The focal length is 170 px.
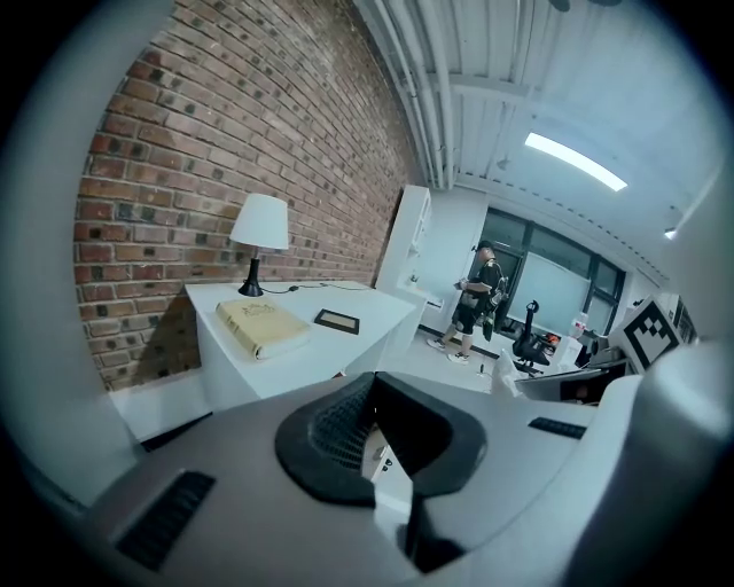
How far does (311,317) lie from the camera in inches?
22.96

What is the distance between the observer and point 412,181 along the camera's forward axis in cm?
211.2

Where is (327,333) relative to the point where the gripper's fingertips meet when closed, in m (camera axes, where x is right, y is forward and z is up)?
(-0.142, 0.405, -0.075)

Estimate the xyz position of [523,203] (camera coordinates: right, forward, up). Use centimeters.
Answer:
(270.6, 229.1, 156.6)

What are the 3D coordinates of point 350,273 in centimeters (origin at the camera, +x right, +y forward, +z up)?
(-18.5, 153.9, 16.2)

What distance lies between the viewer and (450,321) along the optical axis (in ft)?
9.679

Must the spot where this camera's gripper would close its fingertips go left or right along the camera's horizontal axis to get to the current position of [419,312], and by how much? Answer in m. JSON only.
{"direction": "right", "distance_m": 0.536}

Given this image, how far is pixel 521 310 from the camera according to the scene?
2.761 m

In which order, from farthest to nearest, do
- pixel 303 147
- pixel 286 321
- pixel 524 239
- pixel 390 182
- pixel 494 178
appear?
pixel 524 239 → pixel 494 178 → pixel 390 182 → pixel 303 147 → pixel 286 321

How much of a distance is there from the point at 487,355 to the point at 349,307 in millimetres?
3180

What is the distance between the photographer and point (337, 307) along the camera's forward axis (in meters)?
0.762

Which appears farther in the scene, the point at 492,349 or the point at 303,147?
the point at 492,349

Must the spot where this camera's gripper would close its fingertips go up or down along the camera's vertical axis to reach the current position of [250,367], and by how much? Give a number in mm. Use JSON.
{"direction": "down", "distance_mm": 93}

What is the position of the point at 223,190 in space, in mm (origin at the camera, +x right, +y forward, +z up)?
(-531, 458, 362)

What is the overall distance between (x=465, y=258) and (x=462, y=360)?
1699 mm

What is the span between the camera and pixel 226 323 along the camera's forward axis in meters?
0.342

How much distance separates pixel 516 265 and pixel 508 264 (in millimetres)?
172

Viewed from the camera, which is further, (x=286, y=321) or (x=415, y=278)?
(x=415, y=278)

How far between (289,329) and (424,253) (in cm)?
293.1

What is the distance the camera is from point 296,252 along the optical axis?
902 millimetres

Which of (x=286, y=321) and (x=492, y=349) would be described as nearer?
(x=286, y=321)

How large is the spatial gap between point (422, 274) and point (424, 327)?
968mm

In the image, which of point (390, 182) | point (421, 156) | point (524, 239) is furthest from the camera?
point (524, 239)

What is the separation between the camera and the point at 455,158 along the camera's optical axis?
7.314 ft

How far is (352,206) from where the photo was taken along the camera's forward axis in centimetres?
120.3

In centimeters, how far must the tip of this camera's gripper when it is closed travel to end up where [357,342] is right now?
42.8

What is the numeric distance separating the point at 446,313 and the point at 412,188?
2153mm
